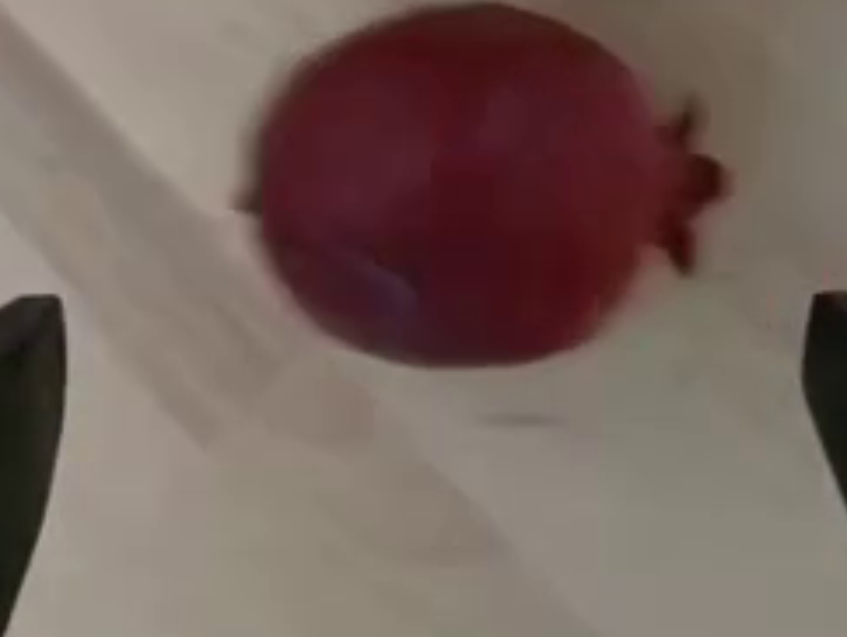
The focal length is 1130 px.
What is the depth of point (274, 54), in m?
0.167
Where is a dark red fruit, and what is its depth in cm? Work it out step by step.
Position in the image: (477, 176)
Edge pixels: (286, 278), (646, 98)
Apparent span = sqrt((646 - 286)**2 + (278 - 98)**2) = 402 px
Real span ~ 4.4 cm
Distance = focal length * real span / apparent span = 1130 * 4.4 / 402 = 12.4 cm
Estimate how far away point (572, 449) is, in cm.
15.7
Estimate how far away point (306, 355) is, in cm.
16.9
